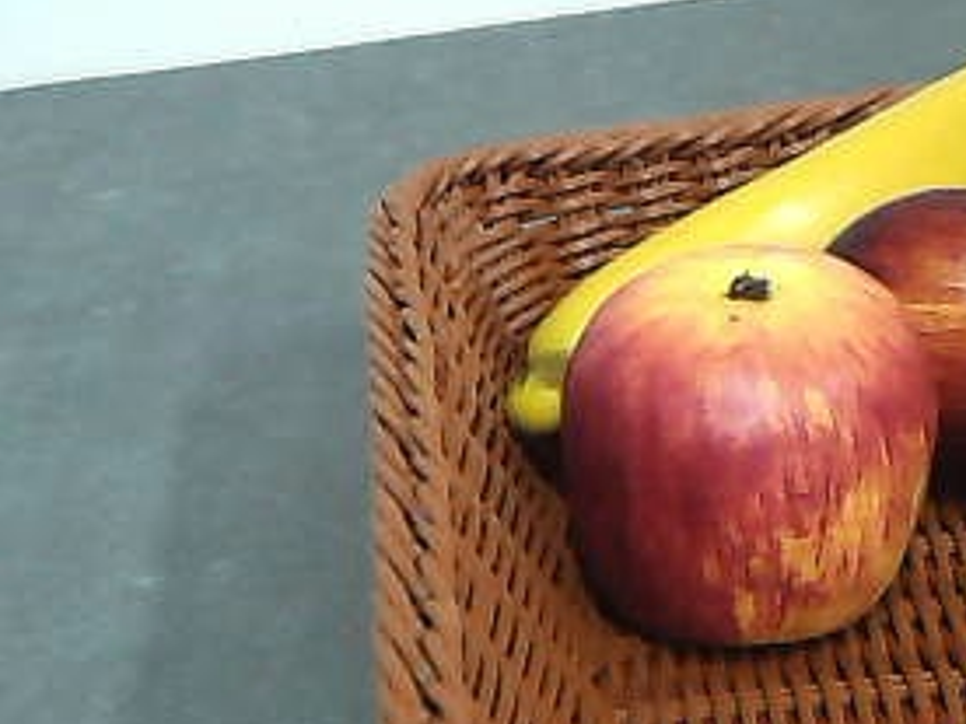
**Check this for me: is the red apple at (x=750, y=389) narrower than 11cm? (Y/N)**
Y.

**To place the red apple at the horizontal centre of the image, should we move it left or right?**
left

